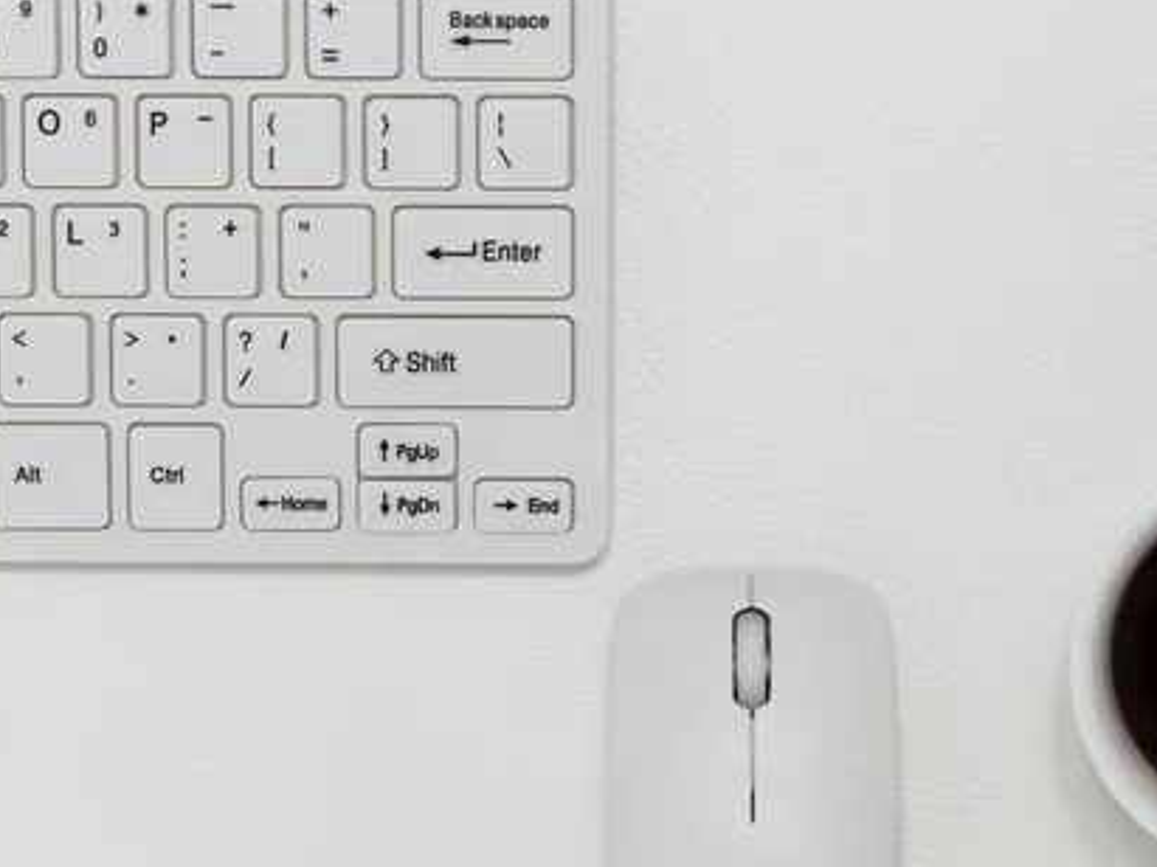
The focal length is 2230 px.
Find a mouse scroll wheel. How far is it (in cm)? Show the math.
Pixel: (753, 660)
Edges: (753, 609), (753, 710)
Size in pixels = 710 - 609 = 101 px
Actual size ≈ 1.6 cm
Depth = focal length × actual size / size in pixels = 2230 × 1.6 / 101 = 35.3 cm
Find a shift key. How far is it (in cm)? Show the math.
Pixel: (454, 361)
Edges: (339, 361), (570, 361)
Size in pixels = 570 - 339 = 231 px
Actual size ≈ 3.8 cm
Depth = focal length × actual size / size in pixels = 2230 × 3.8 / 231 = 36.7 cm
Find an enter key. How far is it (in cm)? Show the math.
Pixel: (482, 254)
Edges: (398, 254), (570, 254)
Size in pixels = 570 - 398 = 172 px
Actual size ≈ 2.8 cm
Depth = focal length × actual size / size in pixels = 2230 × 2.8 / 172 = 36.3 cm
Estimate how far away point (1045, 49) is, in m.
0.364
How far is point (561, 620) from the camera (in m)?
0.366
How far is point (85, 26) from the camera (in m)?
0.362
